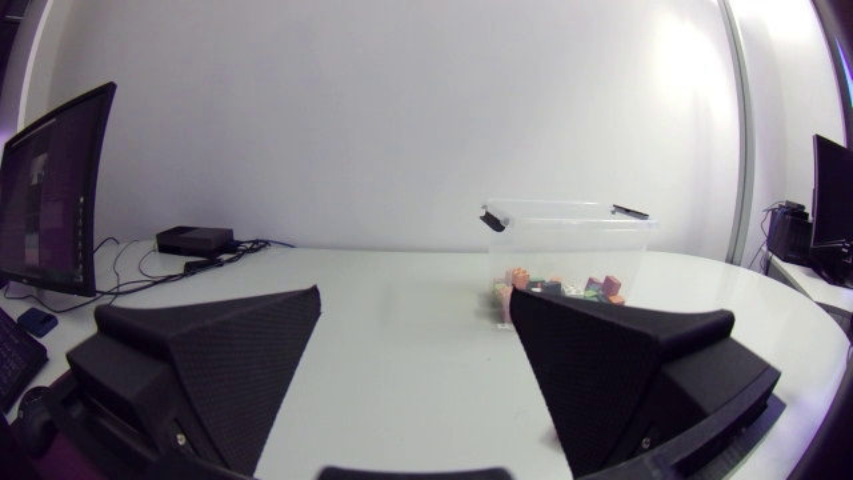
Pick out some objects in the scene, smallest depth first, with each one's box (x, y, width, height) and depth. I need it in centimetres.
- clear plastic storage box: [481, 199, 177, 125], 38.6 cm
- orange toy block: [512, 268, 17, 21], 40.1 cm
- black electronic box: [156, 227, 77, 32], 65.6 cm
- black cable: [4, 237, 291, 76], 74.3 cm

